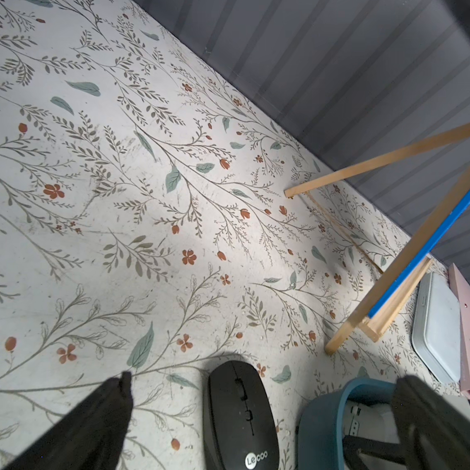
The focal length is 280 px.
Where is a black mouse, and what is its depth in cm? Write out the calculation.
Location: (240, 437)
Opposite edges: (203, 420), (274, 420)
Span in the image = 274 - 203 = 71 px
Actual span ≈ 5.9 cm
Distance = focal length · actual span / span in the image = 280 · 5.9 / 71 = 23.3 cm
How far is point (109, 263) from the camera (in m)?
0.240
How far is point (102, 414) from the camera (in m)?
0.081
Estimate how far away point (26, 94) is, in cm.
26.4
